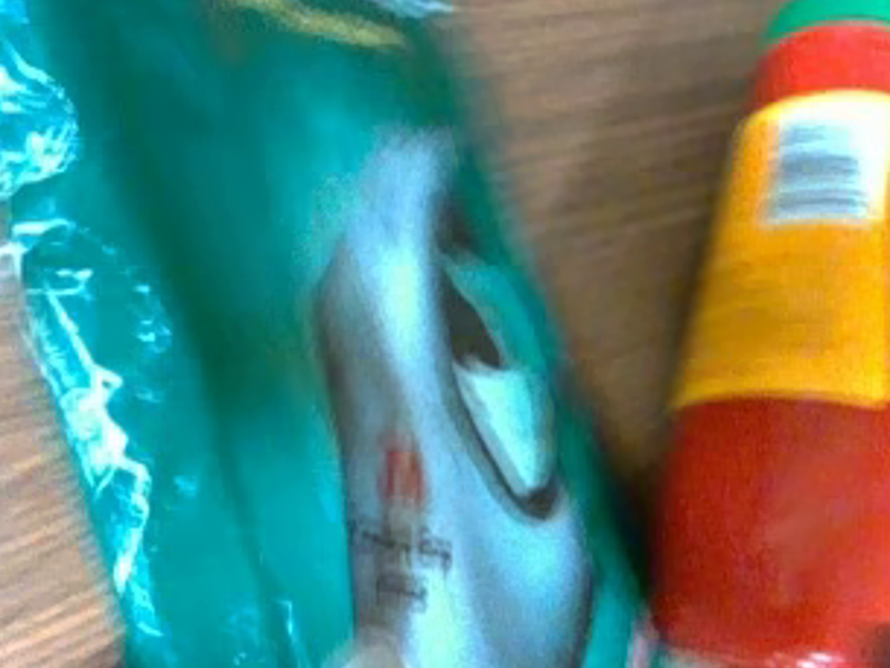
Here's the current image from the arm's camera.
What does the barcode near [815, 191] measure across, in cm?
It measures about 1.8 cm.
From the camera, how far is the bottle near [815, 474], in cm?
I'd estimate 16.8 cm.
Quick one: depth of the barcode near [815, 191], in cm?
It's roughly 19.2 cm from the lens.
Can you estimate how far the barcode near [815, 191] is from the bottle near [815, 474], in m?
Around 0.059 m.
